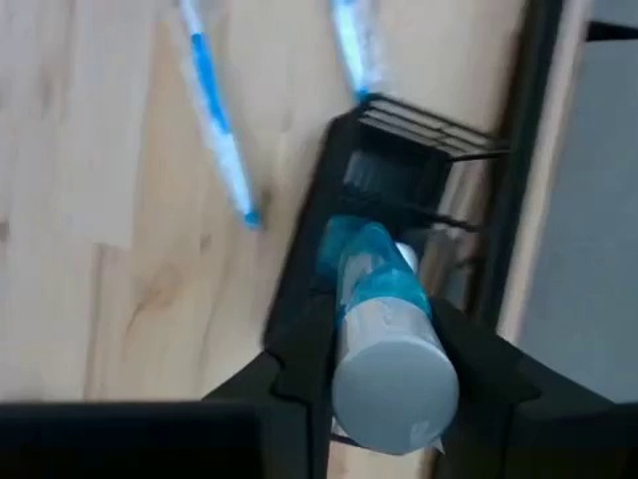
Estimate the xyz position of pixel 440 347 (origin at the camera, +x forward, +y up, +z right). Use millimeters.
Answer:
(75, -19, 21)

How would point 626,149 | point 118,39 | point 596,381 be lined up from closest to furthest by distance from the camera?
1. point 118,39
2. point 626,149
3. point 596,381

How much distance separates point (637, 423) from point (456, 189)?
0.265 m

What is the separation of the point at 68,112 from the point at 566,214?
1.274m

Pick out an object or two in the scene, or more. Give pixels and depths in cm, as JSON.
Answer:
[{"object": "white cap", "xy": [395, 379], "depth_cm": 7.1}, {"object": "blue bottle", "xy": [370, 272], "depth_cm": 10.5}]

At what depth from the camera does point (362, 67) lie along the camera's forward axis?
267 mm

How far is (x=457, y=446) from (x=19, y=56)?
301 mm

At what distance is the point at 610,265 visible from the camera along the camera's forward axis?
4.065 ft

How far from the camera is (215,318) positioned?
11.31 inches

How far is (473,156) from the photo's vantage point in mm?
287

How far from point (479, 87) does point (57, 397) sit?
342mm

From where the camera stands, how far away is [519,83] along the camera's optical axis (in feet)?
0.902

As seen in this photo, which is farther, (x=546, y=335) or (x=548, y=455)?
(x=546, y=335)

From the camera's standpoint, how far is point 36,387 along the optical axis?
0.927 feet

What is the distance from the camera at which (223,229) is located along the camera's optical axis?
0.279m

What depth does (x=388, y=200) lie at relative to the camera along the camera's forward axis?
0.908ft

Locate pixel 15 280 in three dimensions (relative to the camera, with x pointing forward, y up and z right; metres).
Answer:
(0.272, -0.025, -0.186)

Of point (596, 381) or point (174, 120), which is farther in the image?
point (596, 381)
